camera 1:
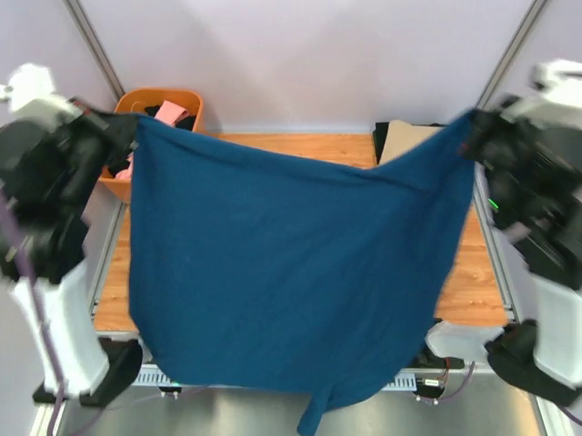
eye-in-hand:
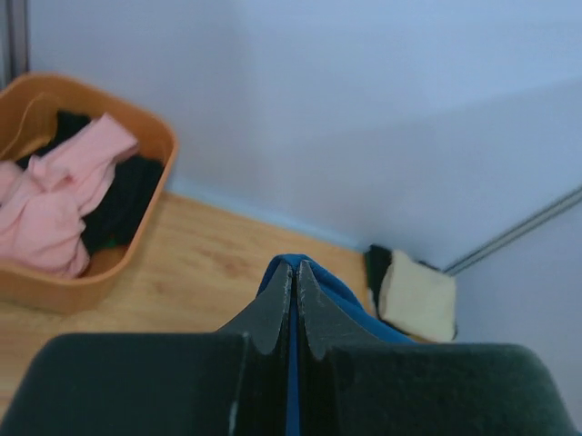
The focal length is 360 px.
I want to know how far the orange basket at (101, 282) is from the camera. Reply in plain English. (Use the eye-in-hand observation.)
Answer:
486 mm or so.
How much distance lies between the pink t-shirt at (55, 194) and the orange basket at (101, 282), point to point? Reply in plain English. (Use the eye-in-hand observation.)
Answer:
Looks like 172 mm.
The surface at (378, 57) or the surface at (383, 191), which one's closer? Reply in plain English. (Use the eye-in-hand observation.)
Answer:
The closer one is the surface at (378, 57).
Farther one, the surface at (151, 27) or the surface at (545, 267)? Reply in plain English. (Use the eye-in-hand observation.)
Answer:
The surface at (545, 267), by depth.
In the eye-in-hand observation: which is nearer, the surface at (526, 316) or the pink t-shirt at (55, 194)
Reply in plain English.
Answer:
The closer one is the pink t-shirt at (55, 194).
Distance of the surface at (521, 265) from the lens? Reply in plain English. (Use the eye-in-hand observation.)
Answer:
About 958 mm.
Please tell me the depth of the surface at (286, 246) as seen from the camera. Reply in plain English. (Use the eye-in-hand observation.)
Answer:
Somewhere near 898 mm.
